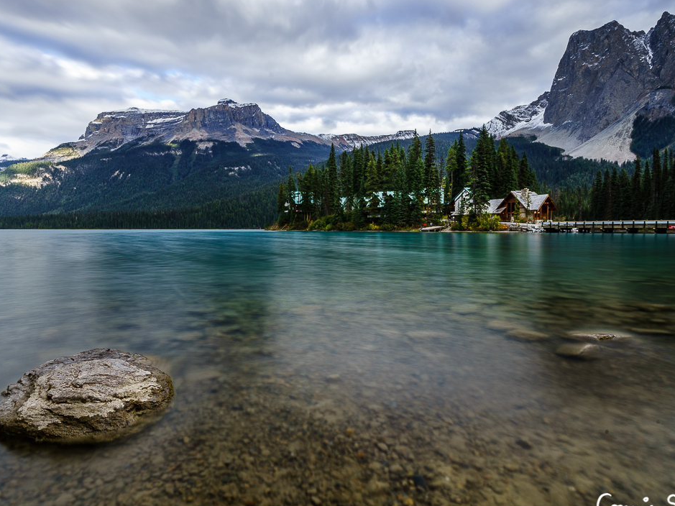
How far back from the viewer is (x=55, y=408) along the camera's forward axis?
5515mm

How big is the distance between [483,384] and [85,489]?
6.86 metres

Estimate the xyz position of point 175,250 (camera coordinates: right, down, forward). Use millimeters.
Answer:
(-22416, -254, 49221)

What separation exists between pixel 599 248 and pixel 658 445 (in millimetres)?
50121

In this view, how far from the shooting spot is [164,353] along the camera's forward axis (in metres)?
9.33

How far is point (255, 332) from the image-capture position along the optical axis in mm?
11396

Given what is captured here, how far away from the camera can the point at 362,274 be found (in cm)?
2530

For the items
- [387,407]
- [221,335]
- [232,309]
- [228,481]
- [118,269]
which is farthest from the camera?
[118,269]

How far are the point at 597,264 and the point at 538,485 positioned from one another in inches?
1226

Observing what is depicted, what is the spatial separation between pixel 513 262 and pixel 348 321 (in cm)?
2357

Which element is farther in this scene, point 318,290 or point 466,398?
point 318,290

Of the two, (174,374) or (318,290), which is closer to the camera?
(174,374)

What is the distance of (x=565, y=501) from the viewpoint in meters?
4.47

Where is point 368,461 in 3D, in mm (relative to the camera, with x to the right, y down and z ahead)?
(395, 2826, 5083)

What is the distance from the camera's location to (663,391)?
7.50 m

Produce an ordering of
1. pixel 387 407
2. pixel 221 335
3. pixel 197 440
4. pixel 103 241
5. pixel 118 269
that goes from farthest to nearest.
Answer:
pixel 103 241 > pixel 118 269 > pixel 221 335 > pixel 387 407 > pixel 197 440

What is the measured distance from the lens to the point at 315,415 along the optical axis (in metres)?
6.28

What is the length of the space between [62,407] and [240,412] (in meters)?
2.78

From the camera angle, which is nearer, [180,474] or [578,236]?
[180,474]

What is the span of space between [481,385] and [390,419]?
2.44 m

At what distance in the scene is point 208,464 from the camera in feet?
15.8

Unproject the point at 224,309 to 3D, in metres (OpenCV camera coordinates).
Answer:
(-4.62, 2.31, 14.65)

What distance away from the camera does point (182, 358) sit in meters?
9.02
